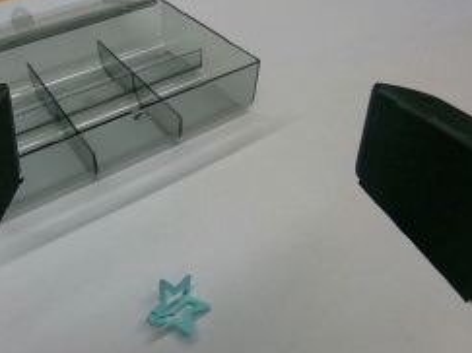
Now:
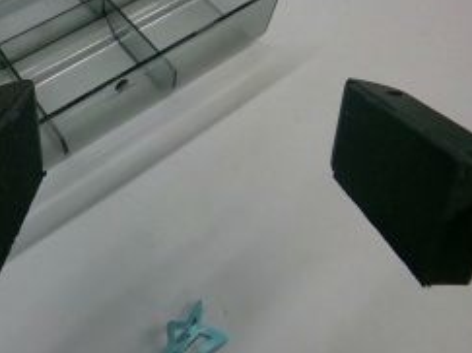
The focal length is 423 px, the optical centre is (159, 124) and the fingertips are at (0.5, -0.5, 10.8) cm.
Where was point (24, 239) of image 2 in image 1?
[47, 236]
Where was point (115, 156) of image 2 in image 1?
[134, 180]
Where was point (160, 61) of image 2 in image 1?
[163, 106]
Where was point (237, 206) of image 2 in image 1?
[228, 217]
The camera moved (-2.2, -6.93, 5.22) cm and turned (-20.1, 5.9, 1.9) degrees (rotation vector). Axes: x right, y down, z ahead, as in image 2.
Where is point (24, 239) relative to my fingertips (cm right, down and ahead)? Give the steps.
In image 1: (47, 236)
Lens distortion: small
Corrected for the turn = (47, 236) rotated by (20.1, -5.9, -1.9) degrees = (4, 90)
Parallax in y = 90 − 239 = -149 px
Pixels from centre = 90 − 124 = -34 px
Depth = (focal length × move down − pixels from centre × move ahead) / parallax = (423 × (-6.93) − (-34) × 5.22) / (-149) = (-2931.39 − (-177.48)) / (-149) = -2753.91 / (-149) = 18.5 cm
Right of the camera = (x − centre x) × depth / focal length = (24 − 159) × 18.5 / 423 = -5.9 cm
Down from the camera = (y − centre y) × depth / focal length = (239 − 124) × 18.5 / 423 = 5.0 cm
From the fingertips = (right, down, depth) − fingertips = (-5.9, 5.0, 18.5) − (0.5, -0.5, 10.8) = (-6.4, 5.5, 7.7) cm
Would the fingertips close on that exact spot? no
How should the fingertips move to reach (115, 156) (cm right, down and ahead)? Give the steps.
In image 1: (134, 180)
Lens distortion: small
Corrected for the turn = (134, 180) rotated by (20.1, -5.9, -1.9) degrees = (88, 31)
Parallax in y = 31 − 156 = -125 px
Pixels from centre = 31 − 124 = -93 px
Depth = (focal length × move down − pixels from centre × move ahead) / parallax = (423 × (-6.93) − (-93) × 5.22) / (-125) = (-2931.39 − (-485.46)) / (-125) = -2445.93 / (-125) = 19.6 cm
Right of the camera = (x − centre x) × depth / focal length = (115 − 159) × 19.6 / 423 = -2.0 cm
Down from the camera = (y − centre y) × depth / focal length = (156 − 124) × 19.6 / 423 = 1.5 cm
From the fingertips = (right, down, depth) − fingertips = (-2.0, 1.5, 19.6) − (0.5, -0.5, 10.8) = (-2.5, 2.0, 8.8) cm
Would the fingertips close on that exact spot? no
